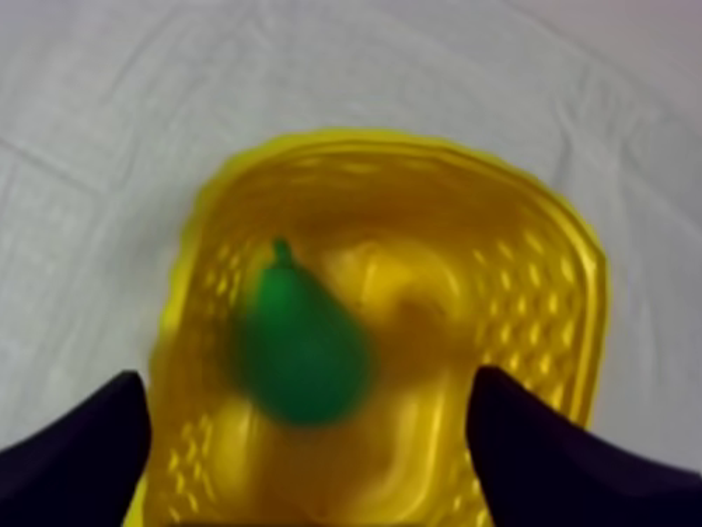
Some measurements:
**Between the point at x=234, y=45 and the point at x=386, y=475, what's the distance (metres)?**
0.261 m.

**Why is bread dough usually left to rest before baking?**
Resting gives the yeast time to make gas so the dough rises.

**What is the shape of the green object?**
Like a pear

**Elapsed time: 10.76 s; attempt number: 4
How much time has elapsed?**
The elapsed time is 10.76 s.

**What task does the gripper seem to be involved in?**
It seems to be picking up a green item from a yellow container or placing it there.

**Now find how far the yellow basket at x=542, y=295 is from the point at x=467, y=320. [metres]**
0.059 m.

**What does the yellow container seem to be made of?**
It seems to be made of shiny plastic.

